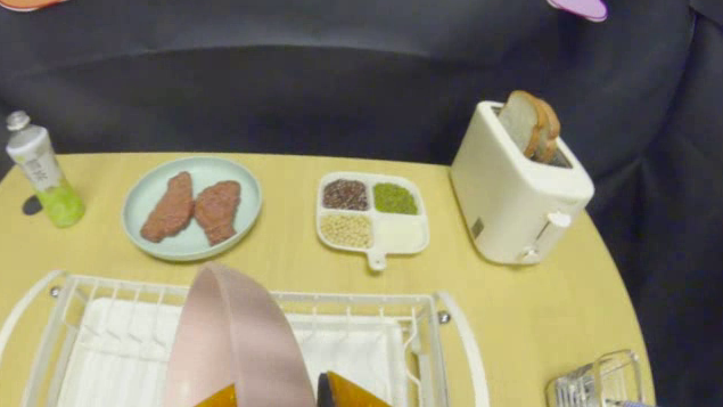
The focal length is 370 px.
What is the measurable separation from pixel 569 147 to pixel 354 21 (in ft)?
2.021

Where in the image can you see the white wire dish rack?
[68, 350]

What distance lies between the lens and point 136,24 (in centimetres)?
46.3

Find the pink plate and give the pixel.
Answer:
(251, 384)

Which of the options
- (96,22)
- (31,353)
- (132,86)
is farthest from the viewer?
(132,86)

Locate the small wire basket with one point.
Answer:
(592,395)

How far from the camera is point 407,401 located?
0.329 meters

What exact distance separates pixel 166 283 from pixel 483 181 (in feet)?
1.490

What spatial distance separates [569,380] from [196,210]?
0.575 metres

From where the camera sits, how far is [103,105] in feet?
1.826

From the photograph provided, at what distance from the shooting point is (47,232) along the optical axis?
1.350ft

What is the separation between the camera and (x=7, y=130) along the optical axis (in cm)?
50.7

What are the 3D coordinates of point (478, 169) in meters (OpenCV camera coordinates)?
(0.177, -0.060, 0.529)

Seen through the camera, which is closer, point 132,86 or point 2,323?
point 2,323

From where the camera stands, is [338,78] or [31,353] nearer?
[31,353]

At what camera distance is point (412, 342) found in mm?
390

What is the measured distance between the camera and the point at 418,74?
2.094 ft

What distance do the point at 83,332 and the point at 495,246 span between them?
552mm

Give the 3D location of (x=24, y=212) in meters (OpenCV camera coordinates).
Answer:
(-0.565, 0.001, 0.427)

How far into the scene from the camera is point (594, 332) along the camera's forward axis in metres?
0.453
